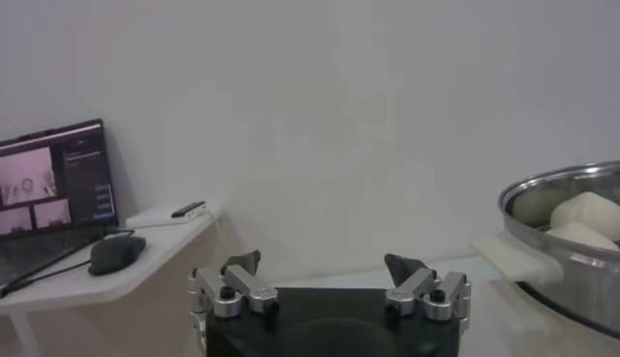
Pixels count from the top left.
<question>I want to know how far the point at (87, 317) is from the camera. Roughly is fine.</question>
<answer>Roughly 87 centimetres.</answer>
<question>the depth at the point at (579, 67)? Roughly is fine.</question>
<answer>Looks like 59 centimetres.</answer>
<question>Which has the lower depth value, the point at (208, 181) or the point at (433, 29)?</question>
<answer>Looks like the point at (433, 29).</answer>
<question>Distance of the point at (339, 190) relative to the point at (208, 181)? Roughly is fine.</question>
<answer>Roughly 30 centimetres.</answer>
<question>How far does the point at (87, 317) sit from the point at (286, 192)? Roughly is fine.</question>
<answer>Best guess: 67 centimetres.</answer>
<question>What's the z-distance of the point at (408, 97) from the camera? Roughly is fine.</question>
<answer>It's roughly 64 centimetres from the lens.</answer>
